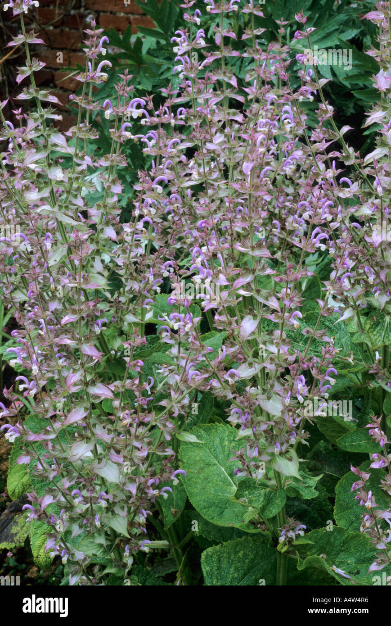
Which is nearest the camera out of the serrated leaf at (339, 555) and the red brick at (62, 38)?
The serrated leaf

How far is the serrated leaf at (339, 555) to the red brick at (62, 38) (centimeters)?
Approx. 208.7 cm

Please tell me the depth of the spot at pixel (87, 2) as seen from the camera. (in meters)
Approx. 2.912 m

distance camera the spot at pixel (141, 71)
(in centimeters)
Approx. 232.1 cm

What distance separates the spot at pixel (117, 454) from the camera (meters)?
Approx. 1.423 m

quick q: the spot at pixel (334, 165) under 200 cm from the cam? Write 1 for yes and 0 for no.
1

